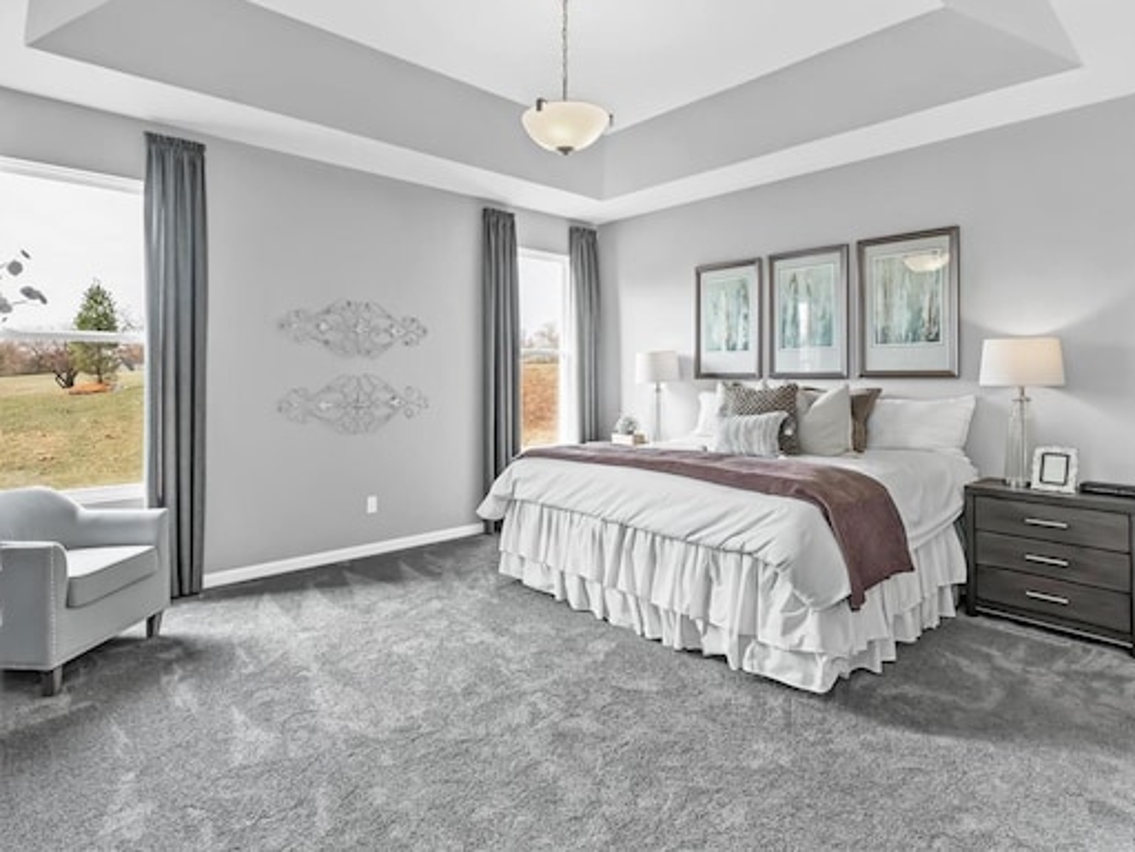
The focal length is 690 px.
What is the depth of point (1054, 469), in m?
3.475
